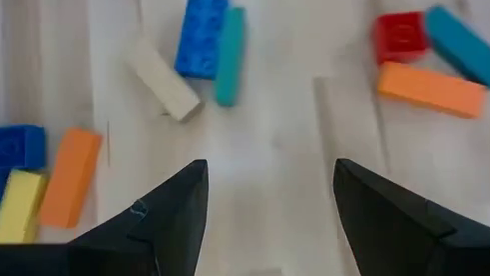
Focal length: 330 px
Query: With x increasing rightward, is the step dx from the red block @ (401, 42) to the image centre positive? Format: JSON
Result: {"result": "no"}
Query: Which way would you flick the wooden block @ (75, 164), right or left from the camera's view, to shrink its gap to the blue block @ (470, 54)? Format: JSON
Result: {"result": "right"}
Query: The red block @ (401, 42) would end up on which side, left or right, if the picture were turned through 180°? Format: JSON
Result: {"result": "left"}
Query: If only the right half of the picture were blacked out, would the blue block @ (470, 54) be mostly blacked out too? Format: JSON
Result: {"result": "yes"}
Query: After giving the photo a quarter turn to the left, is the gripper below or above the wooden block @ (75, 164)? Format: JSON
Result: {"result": "above"}
